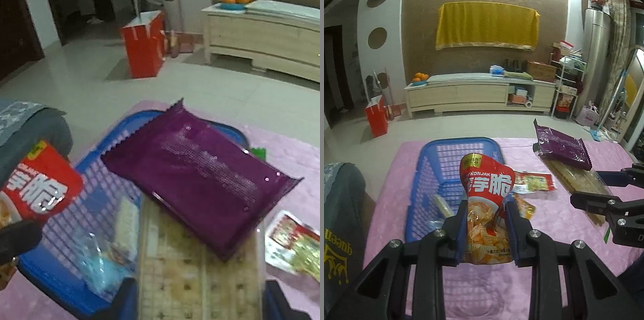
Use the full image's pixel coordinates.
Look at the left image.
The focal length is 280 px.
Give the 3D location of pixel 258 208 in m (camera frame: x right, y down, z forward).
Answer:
(0.040, 0.019, 0.109)

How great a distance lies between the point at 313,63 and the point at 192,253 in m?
1.578

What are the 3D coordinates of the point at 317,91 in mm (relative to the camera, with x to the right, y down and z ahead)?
(848, -418, 1364)

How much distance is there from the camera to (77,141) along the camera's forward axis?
1386 mm

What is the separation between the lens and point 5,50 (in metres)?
2.851

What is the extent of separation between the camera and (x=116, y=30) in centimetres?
280.1

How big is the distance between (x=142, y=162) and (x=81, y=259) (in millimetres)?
224

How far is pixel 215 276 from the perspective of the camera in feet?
0.340

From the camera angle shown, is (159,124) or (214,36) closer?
(159,124)

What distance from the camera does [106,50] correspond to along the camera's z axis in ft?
7.662

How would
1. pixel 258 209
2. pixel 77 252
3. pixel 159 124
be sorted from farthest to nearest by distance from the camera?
pixel 77 252 > pixel 159 124 > pixel 258 209

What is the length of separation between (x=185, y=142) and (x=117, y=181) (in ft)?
0.920

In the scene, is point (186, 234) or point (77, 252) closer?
point (186, 234)

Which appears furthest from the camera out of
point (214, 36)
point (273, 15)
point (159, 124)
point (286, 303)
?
point (214, 36)

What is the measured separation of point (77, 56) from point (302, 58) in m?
1.888

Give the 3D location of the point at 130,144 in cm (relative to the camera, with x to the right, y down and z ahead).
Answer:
(-1.4, -0.8, 13.4)

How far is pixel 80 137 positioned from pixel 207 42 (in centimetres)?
95.6

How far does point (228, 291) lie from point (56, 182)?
10.9cm

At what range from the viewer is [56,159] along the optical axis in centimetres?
16.1

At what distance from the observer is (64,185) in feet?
0.504

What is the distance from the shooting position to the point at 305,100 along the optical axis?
1.312 m

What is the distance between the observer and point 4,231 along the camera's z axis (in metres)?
0.129

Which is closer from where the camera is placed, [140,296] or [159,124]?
[140,296]
